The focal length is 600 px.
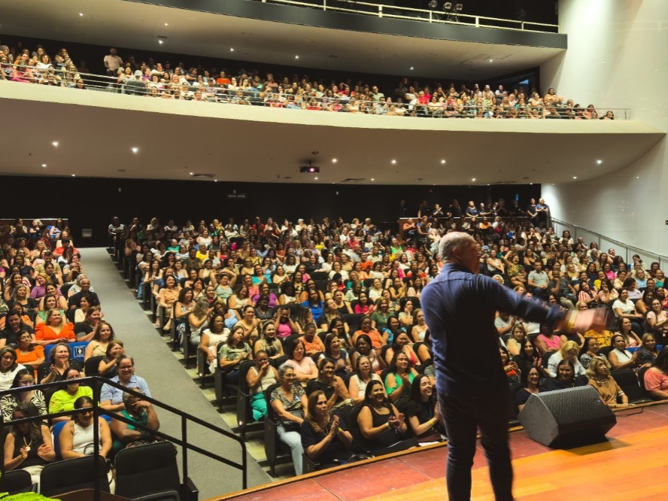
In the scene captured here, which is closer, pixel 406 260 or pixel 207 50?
pixel 406 260

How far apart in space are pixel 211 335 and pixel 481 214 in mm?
9543

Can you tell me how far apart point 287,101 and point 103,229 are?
5.97 metres

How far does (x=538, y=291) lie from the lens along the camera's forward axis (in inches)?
344

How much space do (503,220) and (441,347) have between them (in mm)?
12335

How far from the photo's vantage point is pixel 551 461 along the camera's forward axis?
311 cm

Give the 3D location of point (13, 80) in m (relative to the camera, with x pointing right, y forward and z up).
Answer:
(-4.79, 8.79, 2.54)

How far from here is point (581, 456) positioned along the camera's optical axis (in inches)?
125

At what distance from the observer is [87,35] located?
12540mm

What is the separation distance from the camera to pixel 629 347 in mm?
6331

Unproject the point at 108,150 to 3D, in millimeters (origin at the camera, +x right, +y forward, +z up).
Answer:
(-4188, 11007, 1852)

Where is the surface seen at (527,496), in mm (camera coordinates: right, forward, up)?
(860, 2702, -1091)

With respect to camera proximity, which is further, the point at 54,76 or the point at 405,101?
the point at 405,101

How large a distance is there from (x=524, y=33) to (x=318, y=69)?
5.10m

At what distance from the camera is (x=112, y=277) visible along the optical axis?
969 cm

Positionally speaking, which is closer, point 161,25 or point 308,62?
point 161,25

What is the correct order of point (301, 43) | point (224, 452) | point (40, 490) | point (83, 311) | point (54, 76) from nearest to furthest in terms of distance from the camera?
point (40, 490) → point (224, 452) → point (83, 311) → point (54, 76) → point (301, 43)

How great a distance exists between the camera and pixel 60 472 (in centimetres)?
332

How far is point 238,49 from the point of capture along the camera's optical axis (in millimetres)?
13740

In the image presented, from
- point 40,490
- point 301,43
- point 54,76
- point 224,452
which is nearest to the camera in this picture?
point 40,490

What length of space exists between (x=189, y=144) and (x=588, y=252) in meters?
8.08

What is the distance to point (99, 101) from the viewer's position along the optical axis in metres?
9.22

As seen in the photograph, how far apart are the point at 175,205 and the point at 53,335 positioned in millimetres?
9659
